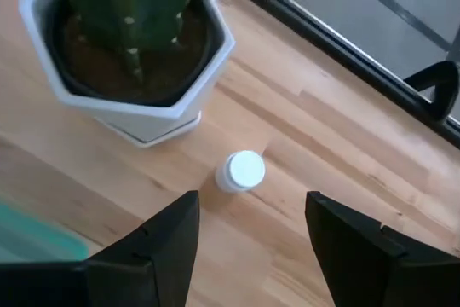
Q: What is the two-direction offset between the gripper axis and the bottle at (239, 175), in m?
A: 0.003 left / 0.055 down
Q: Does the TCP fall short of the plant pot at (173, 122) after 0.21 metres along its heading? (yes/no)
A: no
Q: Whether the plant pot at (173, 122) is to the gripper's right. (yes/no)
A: no
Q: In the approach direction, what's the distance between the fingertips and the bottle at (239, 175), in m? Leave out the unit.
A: 0.143
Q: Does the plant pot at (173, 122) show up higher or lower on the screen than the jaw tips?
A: higher
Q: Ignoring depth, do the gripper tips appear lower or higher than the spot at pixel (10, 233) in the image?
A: higher
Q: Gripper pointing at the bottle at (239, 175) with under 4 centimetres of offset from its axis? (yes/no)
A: no
